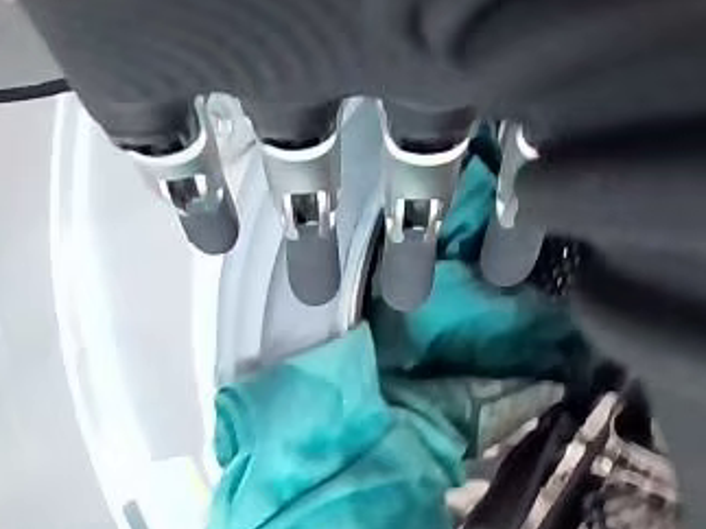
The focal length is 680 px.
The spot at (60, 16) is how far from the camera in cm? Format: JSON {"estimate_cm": 7.7}
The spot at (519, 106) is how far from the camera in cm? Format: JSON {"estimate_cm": 6.7}
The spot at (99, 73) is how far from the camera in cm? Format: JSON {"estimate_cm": 8.5}
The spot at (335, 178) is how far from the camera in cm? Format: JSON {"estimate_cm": 14.7}
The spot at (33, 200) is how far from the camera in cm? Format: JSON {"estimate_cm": 31.1}
